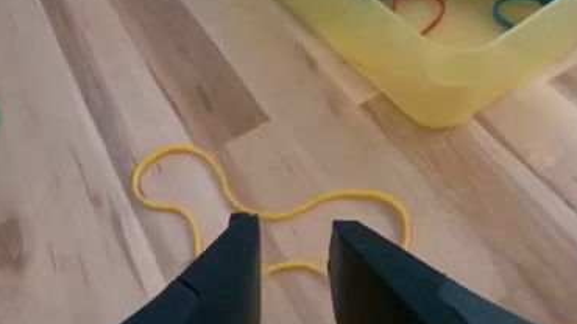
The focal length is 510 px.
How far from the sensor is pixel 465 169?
25.2 centimetres

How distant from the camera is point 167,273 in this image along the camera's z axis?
0.236 m

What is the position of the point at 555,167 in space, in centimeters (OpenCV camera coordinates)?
(12.6, 0.2, 24.8)

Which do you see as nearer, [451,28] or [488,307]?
[488,307]

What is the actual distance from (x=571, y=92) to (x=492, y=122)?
0.045 metres

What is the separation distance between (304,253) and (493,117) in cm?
12.1

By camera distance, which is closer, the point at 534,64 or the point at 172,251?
the point at 172,251

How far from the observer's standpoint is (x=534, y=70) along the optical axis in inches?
10.75

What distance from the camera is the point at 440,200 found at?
0.801 feet

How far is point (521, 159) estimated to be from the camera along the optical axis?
0.827ft

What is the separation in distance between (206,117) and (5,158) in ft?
0.392

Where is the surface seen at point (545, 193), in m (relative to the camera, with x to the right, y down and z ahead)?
(0.118, 0.015, 0.242)

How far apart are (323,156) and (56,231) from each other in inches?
5.60

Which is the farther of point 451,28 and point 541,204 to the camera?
point 451,28

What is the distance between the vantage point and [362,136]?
0.267 metres

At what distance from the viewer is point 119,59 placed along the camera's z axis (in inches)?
12.38

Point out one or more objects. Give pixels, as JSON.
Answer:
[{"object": "loose yellow band", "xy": [275, 215]}]

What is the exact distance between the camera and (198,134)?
0.278 meters
